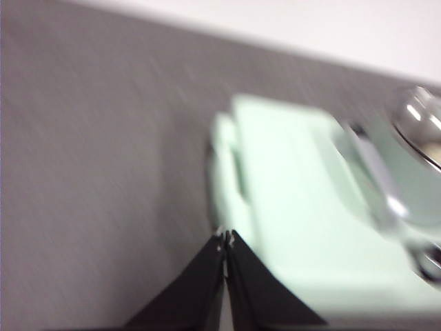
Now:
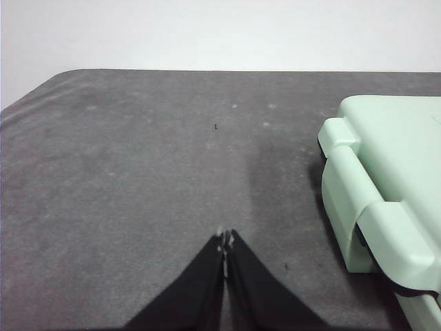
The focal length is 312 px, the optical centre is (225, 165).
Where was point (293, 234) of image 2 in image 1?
[184, 199]
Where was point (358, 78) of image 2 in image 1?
[271, 53]
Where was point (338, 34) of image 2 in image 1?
[261, 9]
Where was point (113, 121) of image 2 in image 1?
[35, 70]
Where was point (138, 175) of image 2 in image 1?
[62, 136]
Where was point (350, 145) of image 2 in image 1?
[230, 143]
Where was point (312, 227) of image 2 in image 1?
[199, 194]
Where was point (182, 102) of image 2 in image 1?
[106, 55]
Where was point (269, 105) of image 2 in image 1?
[188, 73]
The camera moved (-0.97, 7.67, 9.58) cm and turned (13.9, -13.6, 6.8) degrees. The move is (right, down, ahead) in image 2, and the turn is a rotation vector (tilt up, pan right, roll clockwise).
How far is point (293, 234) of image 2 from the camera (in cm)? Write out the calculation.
In image 1: (184, 199)
Lens distortion: small
Without the rotation = (184, 199) rotated by (-13.9, 13.6, -6.8) degrees = (268, 280)
Disparity in y = 280 - 234 = 46 px
Pixels from centre = 280 - 165 = 115 px
Depth = (focal length × move down - pixels from centre × move ahead) / disparity = (312 × 7.67 - 115 × 9.58) / 46 = (2393.04 - 1101.7) / 46 = 1291.34 / 46 = 28.1 cm
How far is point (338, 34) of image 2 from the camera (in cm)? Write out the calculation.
In image 1: (261, 9)
Lens distortion: small
Without the rotation = (261, 9) rotated by (-13.9, 13.6, -6.8) degrees = (319, 83)
Disparity in y = 83 - 34 = 49 px
Pixels from centre = 83 - 165 = -82 px
Depth = (focal length × move down - pixels from centre × move ahead) / disparity = (312 × 7.67 - (-82) × 9.58) / 49 = (2393.04 - (-785.56)) / 49 = 3178.6 / 49 = 64.9 cm
